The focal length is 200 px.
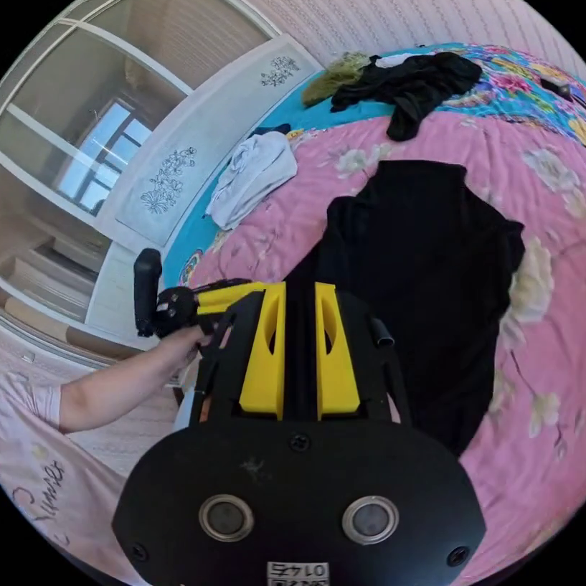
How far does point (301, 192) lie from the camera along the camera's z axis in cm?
40.3

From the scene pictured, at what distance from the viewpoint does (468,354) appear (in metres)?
0.140

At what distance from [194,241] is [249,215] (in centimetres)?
36.8

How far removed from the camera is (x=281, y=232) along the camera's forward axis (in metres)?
0.391

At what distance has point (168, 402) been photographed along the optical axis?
116.3 centimetres

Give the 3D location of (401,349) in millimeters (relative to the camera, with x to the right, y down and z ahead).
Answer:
(114, 61, 191)

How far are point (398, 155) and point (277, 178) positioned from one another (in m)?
0.281

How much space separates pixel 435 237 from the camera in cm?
20.3

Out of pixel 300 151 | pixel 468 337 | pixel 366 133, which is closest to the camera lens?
pixel 468 337

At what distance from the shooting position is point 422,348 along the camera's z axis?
0.175 meters

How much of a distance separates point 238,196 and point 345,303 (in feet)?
1.573

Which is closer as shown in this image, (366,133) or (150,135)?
(366,133)

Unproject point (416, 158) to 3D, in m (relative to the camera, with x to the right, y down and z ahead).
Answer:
(0.206, -0.224, 0.253)

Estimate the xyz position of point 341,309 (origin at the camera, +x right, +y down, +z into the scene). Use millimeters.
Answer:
(24, 8, 97)

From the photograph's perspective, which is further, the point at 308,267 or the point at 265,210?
the point at 265,210

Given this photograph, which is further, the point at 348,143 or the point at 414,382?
the point at 348,143

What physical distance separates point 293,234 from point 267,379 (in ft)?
1.079

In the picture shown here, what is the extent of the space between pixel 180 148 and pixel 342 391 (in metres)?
1.119

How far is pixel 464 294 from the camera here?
0.535 feet

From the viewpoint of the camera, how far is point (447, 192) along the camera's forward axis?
0.667ft

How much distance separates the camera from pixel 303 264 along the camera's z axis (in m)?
0.312

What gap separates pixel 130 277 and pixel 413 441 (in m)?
1.271

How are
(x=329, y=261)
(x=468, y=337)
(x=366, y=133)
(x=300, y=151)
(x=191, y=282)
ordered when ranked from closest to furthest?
(x=468, y=337) → (x=329, y=261) → (x=366, y=133) → (x=300, y=151) → (x=191, y=282)
